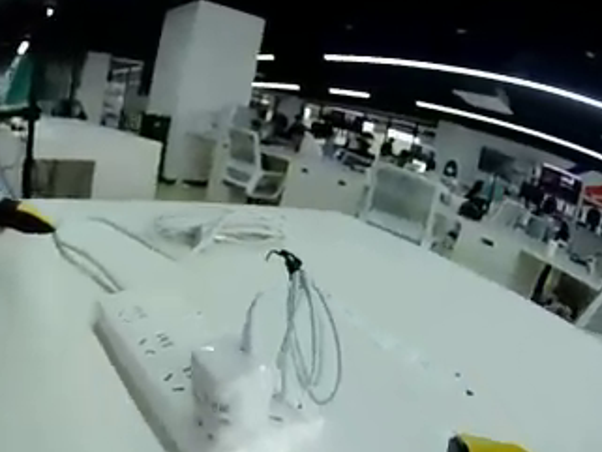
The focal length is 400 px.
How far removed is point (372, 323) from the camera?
47.7 cm

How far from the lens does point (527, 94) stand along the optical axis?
4.384m

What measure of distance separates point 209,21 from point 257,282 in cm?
473.1

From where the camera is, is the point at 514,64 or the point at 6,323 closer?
the point at 6,323

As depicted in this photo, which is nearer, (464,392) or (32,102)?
(464,392)

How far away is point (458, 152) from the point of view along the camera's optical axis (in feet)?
17.369

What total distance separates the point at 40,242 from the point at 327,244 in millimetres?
526

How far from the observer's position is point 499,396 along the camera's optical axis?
37.1cm

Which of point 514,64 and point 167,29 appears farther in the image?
point 167,29

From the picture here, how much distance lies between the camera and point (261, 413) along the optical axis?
0.197 metres

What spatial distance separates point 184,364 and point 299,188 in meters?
2.941

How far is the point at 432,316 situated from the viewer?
55.5 centimetres

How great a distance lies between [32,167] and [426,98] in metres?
4.957

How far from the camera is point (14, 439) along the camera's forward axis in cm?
16.4

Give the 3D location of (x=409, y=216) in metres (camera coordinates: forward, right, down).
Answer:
(2.342, 0.660, -0.067)

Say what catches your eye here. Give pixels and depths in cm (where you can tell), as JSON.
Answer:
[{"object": "cable", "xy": [304, 323]}, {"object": "power strip", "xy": [179, 355], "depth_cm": 26.5}, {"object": "charger", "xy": [229, 381], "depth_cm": 17.9}]

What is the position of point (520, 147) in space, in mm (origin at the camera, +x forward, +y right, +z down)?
(4710, 2999, -1115)

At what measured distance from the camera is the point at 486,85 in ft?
15.001
